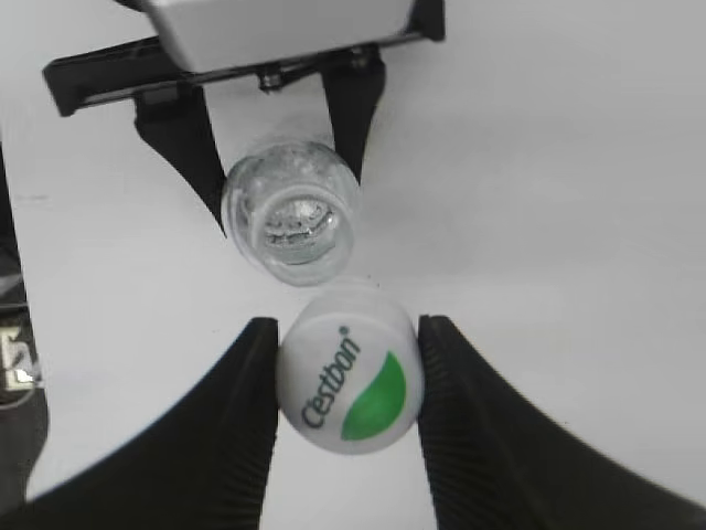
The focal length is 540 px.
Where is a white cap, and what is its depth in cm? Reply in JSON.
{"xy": [349, 363], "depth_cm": 10.6}
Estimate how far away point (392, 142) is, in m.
0.327
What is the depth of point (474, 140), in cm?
33.4
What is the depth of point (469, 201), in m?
0.341
